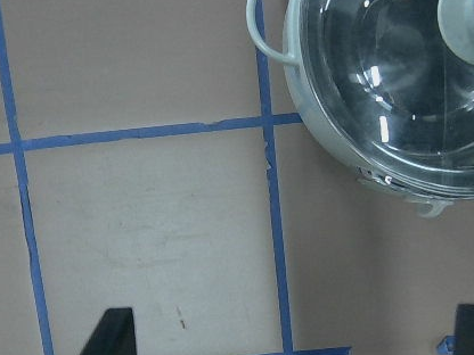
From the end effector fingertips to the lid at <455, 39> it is 9.6 inches.
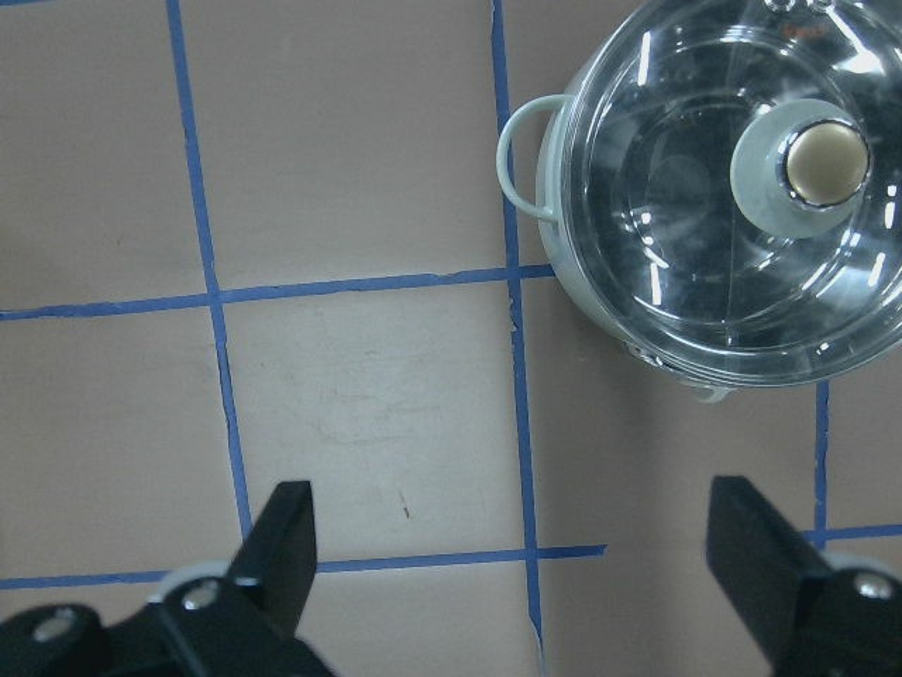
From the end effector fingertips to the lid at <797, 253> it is 14.8 inches.
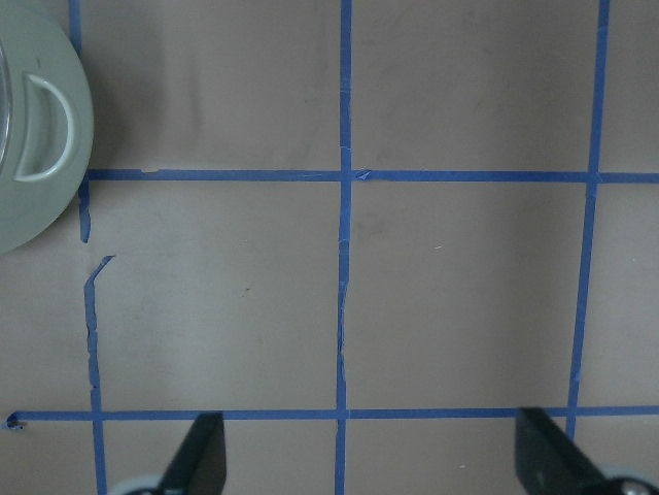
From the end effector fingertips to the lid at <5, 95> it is 12.0 inches.
